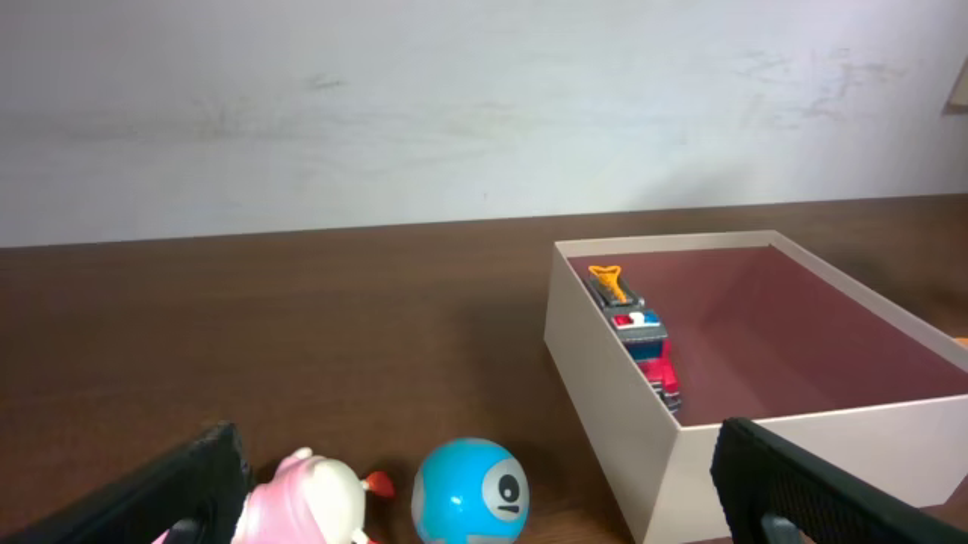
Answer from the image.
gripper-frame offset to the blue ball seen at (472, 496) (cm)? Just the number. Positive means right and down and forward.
-1, 12, 9

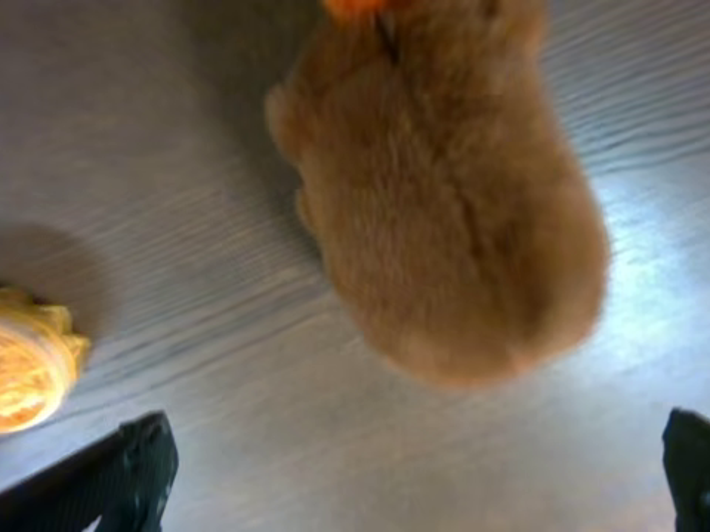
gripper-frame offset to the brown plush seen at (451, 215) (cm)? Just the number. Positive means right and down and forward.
1, -4, 2

